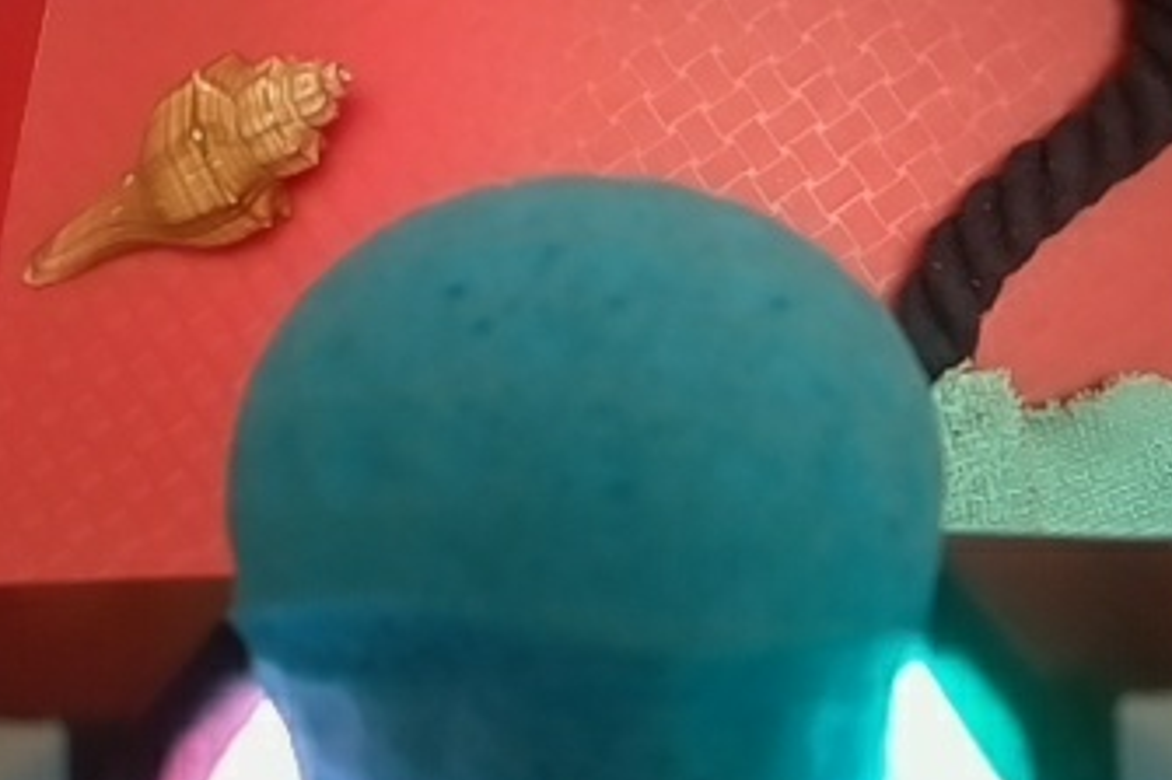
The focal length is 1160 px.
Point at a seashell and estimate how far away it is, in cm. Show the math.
Position in the image: (232, 131)
Edge pixels: (144, 140), (254, 232)
Span in pixels = √((254 − 144)² + (232 − 140)²) = 143 px
True span ≈ 2.8 cm
Distance from the camera = focal length × true span / span in pixels = 1160 × 2.8 / 143 = 22.7 cm
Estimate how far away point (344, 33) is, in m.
0.245
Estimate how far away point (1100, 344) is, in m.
0.231
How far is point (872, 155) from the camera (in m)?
0.236
